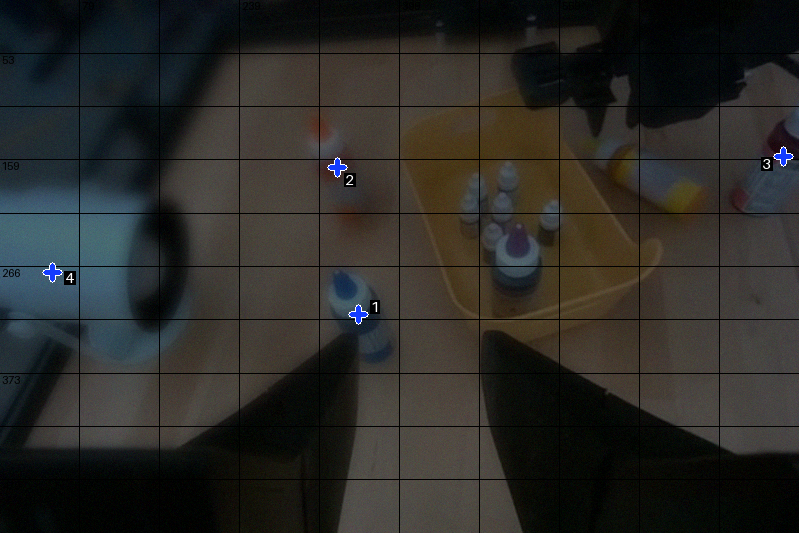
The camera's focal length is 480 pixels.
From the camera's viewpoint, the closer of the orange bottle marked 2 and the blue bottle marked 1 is the blue bottle.
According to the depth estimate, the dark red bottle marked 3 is 13.5 inches from the camera.
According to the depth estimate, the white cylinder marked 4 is 12.9 inches from the camera.
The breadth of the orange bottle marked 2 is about 1.3 inches.
